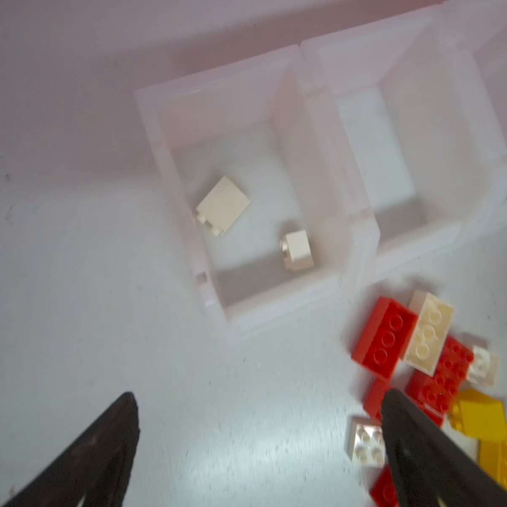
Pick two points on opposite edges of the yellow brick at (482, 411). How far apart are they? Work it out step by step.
Actual size ≈ 3.9 cm
Edges: (472, 437), (489, 396)
Size in the image = √((489 − 472)² + (437 − 396)²) = 44 px
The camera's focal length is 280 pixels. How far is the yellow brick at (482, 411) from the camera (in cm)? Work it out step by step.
Depth = focal length × actual size / size in the image = 280 × 3.9 / 44 = 24.8 cm
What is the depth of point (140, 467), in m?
0.247
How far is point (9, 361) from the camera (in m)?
0.239
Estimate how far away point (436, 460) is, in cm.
6.7
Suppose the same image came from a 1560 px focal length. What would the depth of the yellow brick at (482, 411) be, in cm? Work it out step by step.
Depth = focal length × actual size / size in the image = 1560 × 3.9 / 44 = 138.3 cm
